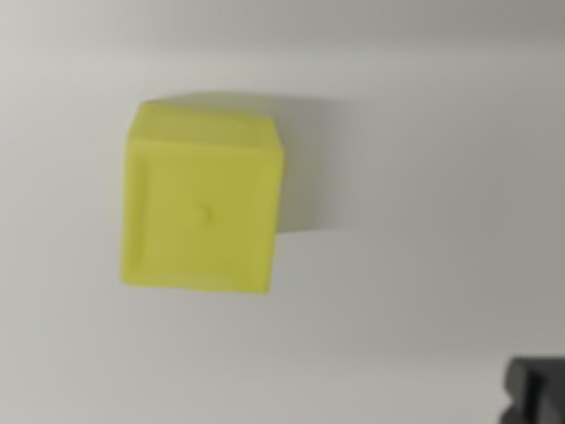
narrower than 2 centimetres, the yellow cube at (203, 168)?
nope
